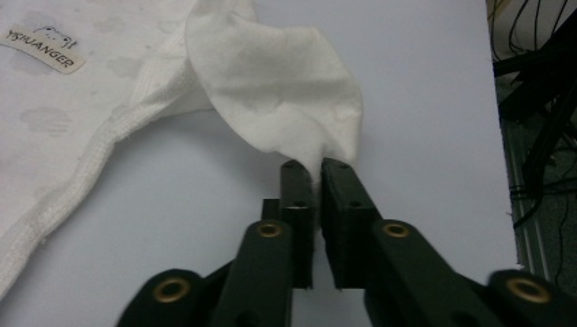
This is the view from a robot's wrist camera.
Input: the point at column 530, row 145 or the point at column 94, row 119 nearer to camera
Output: the point at column 94, row 119
Input: Tell me the distance from the camera to the point at column 257, row 45. Roughly is fine.
Output: 4 inches
Input: Quick one: depth of the point at column 393, row 121? Roughly is fine.
Output: 6 inches
Input: Which of these two is further from the camera: the point at column 358, row 209, the point at column 67, row 209?
Output: the point at column 67, row 209
Input: Give me the range from the camera to the point at column 109, row 275. Roughly is fine.
Output: 4 inches
